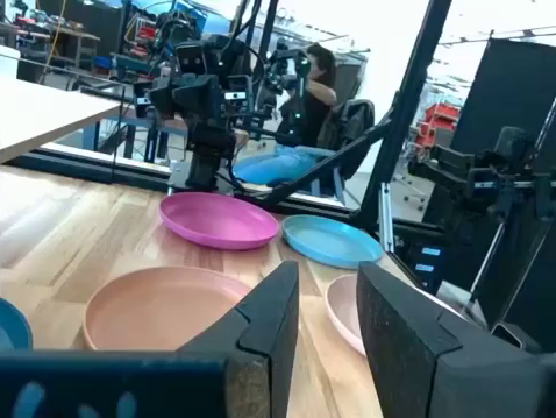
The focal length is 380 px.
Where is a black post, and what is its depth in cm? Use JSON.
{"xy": [430, 30], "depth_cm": 73.0}
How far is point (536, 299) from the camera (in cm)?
170.1
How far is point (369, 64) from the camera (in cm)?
332.4
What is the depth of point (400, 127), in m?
0.770
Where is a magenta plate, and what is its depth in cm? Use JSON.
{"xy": [219, 221], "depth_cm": 66.0}
